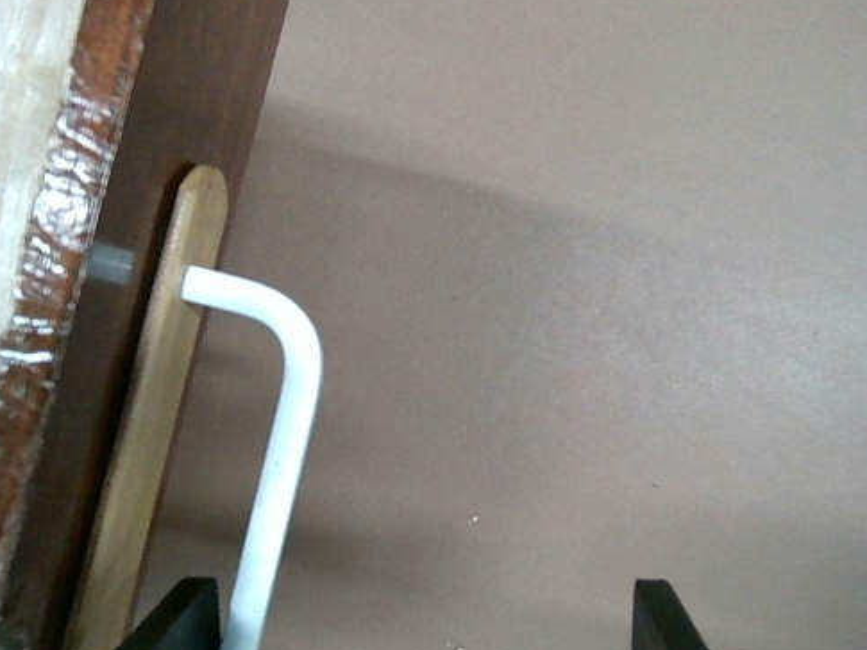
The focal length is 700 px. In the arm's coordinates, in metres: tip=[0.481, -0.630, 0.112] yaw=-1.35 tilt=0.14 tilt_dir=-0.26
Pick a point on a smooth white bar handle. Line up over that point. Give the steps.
Smooth white bar handle: at (210, 288)
Spot straight below the gripper: (429, 517)
Offset right in the picture ≈ -0.042 m
Offset up in the picture ≈ 0.076 m
Picture right, in the arm's axes = (cos(yaw), sin(yaw)) = (cos(-1.35), sin(-1.35)) = (0.219, -0.976)
Picture up, in the arm's axes = (-sin(yaw), cos(yaw)) = (0.976, 0.219)
Move = offset right * picture right + offset up * picture up = -0.042 * (0.219, -0.976) + 0.076 * (0.976, 0.219) = (0.065, 0.058) m
Target = tip + move = (0.481, -0.630) + (0.065, 0.058) = (0.546, -0.572) m
Length of the move = sqrt(0.065^2 + 0.058^2) = 0.087 m
Lined up to begin with (within 0.02 m)? 0.087 >= 0.02, so no
